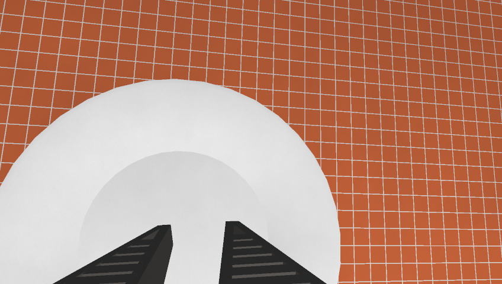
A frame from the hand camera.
Prompt: Is the gripper lined up with the spot at <155, 103> to within 2.3 cm?
(A) Yes (B) No
Response: B

Prompt: Which of the two, the plate @ <164, 178> or the spot at <396, 206>, is closer to the fingers of the gripper?
(A) the spot at <396, 206> (B) the plate @ <164, 178>
Response: B

Prompt: you're the gripper. is the spot at <34, 36> less than 30 cm from your fingertips?
(A) No (B) Yes
Response: B

Prompt: What's the approach distance from the fingertips to the spot at <155, 103>?
(A) 7.6 cm (B) 16.1 cm (C) 3.6 cm (D) 33.8 cm
Response: A

